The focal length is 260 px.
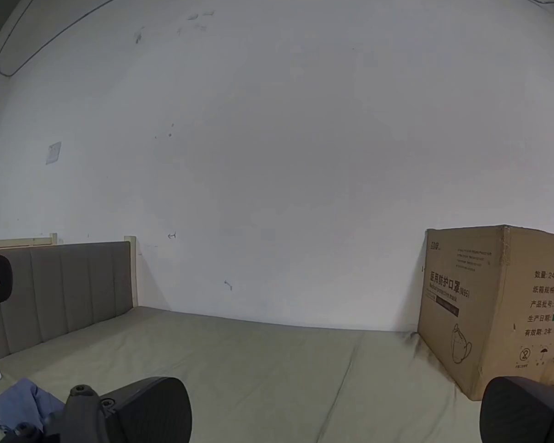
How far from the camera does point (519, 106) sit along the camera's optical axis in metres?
0.945

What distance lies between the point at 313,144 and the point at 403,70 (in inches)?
25.25

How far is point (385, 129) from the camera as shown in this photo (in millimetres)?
1119

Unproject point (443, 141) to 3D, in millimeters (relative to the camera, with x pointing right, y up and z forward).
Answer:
(778, 418, 1050)

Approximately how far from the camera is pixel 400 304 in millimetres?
1055

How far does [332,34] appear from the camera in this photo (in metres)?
1.213

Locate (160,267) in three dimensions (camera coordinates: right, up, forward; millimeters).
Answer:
(-641, -227, 1326)

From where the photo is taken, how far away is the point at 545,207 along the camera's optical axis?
88.4cm

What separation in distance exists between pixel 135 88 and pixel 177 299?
4.483ft

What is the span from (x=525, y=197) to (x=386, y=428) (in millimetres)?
1327

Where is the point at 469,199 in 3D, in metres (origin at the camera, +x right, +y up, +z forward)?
(0.904, 0.134, 1.005)

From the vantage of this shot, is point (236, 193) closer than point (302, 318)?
No

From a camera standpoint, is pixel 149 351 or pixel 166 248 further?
pixel 166 248

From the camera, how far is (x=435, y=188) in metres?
1.050

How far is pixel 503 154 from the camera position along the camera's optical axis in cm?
96.8

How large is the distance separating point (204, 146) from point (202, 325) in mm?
867

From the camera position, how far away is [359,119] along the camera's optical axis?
3.769ft

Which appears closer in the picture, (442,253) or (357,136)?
(442,253)

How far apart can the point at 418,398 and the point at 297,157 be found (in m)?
1.071

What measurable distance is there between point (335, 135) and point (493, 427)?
4.057 feet

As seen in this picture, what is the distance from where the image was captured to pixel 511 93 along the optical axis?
0.960 metres
